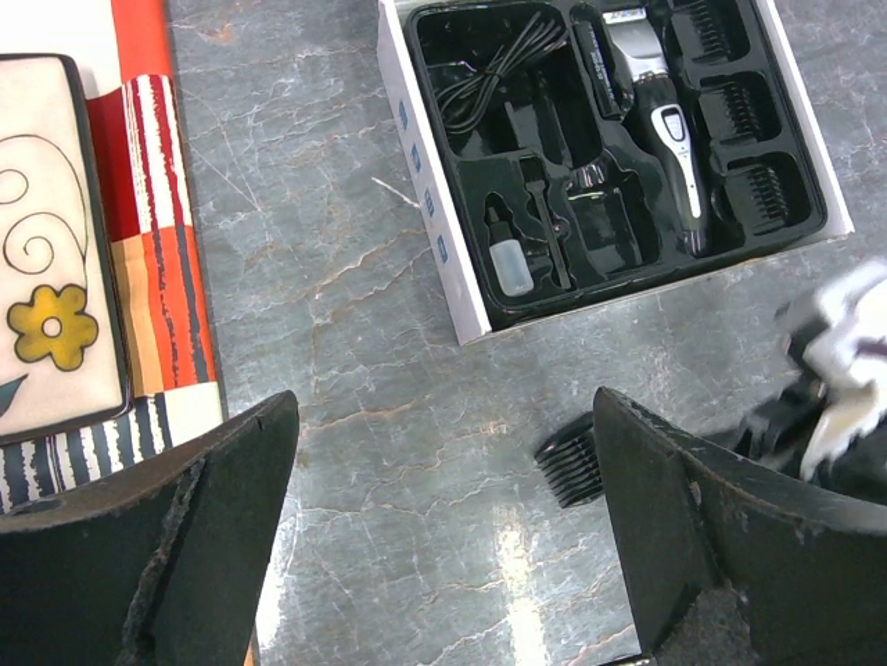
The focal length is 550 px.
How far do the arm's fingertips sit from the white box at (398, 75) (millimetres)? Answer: ~243 mm
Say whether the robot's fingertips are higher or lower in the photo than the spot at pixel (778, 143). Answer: lower
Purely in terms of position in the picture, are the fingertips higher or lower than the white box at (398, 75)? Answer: lower
